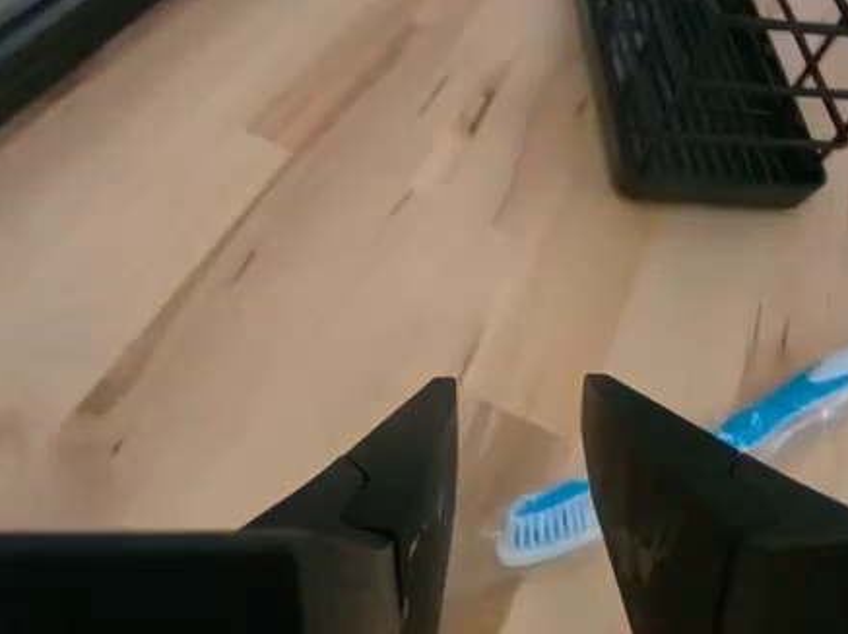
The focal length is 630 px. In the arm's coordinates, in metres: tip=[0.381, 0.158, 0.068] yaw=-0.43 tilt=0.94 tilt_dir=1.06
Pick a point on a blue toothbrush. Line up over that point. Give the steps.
Blue toothbrush: at (552, 528)
Where the gripper would land: (478, 515)
Offset right in the picture ≈ 0.018 m
Offset up in the picture ≈ -0.006 m
Picture right, in the arm's axes = (cos(yaw), sin(yaw)) = (cos(-0.43), sin(-0.43)) = (0.909, -0.417)
Picture up, in the arm's axes = (-sin(yaw), cos(yaw)) = (0.417, 0.909)
Move = offset right · picture right + offset up · picture up = 0.018 · (0.909, -0.417) + (-0.006) · (0.417, 0.909) = (0.014, -0.013) m
Target = tip + move = (0.381, 0.158) + (0.014, -0.013) = (0.395, 0.145) m
Distance to move = √(0.014² + (-0.013)²) = 0.019 m
Lined up before the move (within 0.02 m)? 0.019 < 0.02, so yes
